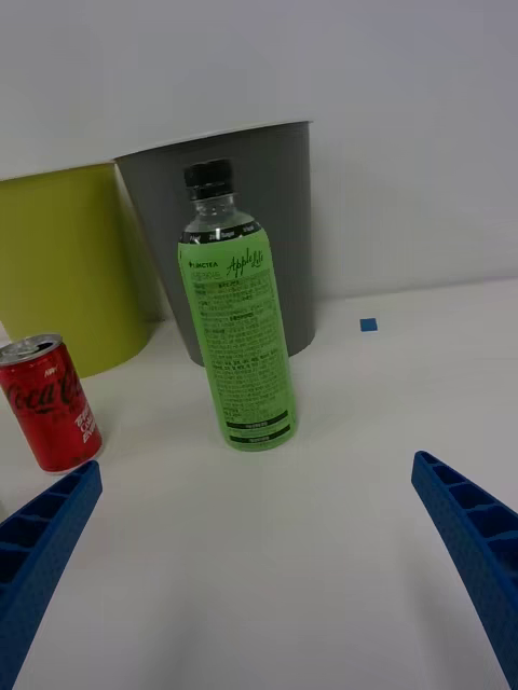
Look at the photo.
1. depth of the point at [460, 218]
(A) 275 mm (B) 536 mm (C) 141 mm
B
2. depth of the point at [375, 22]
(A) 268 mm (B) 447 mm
B
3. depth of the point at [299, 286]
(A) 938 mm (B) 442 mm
B
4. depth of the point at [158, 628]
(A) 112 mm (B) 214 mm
B
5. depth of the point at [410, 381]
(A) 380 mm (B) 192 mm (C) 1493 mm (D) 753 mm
A
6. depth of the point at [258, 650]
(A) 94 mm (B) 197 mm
B
